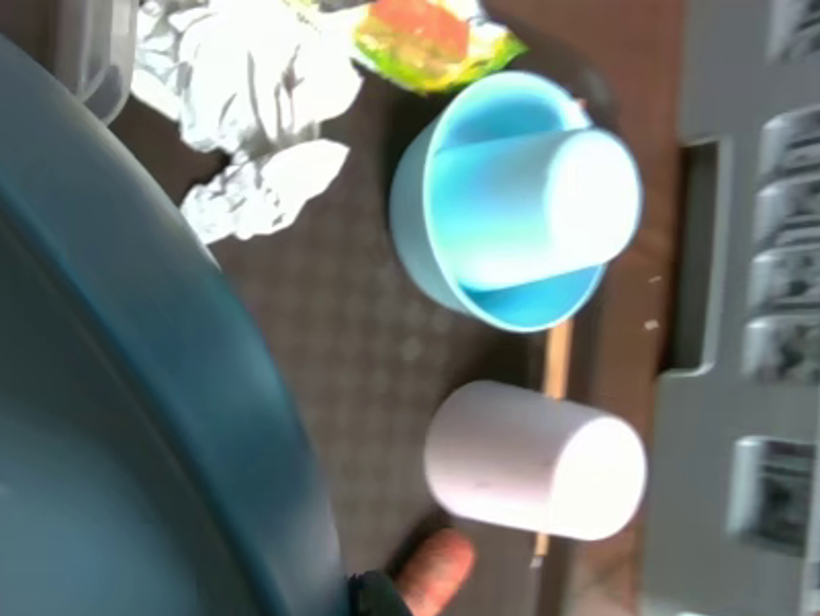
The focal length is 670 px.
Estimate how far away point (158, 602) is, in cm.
11.7
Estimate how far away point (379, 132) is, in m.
0.327
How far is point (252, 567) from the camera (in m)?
0.062
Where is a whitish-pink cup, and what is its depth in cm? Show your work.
Location: (534, 461)
Opposite edges: (428, 438), (642, 486)
Size in pixels = √((642 − 428)² + (486 − 438)²) = 219 px
Real size ≈ 10.2 cm
Distance = focal length × real size ÷ size in pixels = 670 × 10.2 ÷ 219 = 31.2 cm
